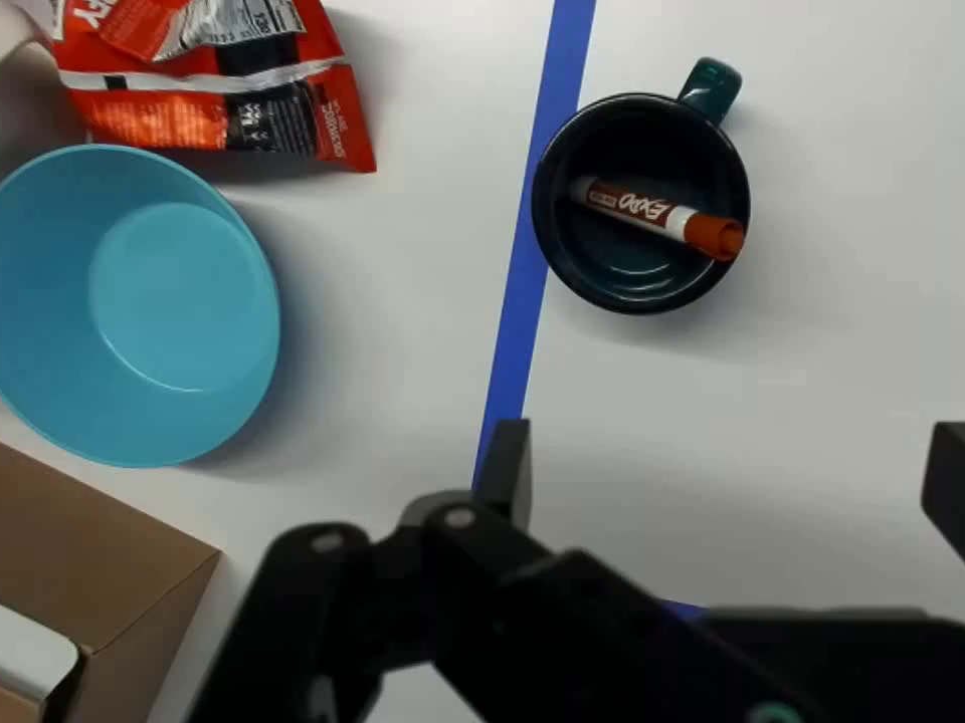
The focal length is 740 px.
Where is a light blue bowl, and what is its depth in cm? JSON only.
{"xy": [129, 301], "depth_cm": 45.6}
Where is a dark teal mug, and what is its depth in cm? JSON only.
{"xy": [582, 266], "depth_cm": 36.7}
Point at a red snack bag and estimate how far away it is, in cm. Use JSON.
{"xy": [208, 90], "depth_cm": 39.1}
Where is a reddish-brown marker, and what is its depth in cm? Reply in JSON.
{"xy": [640, 210], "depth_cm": 36.7}
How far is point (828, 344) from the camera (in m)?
0.45
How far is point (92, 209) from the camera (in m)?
0.43
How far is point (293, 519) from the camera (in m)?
0.49
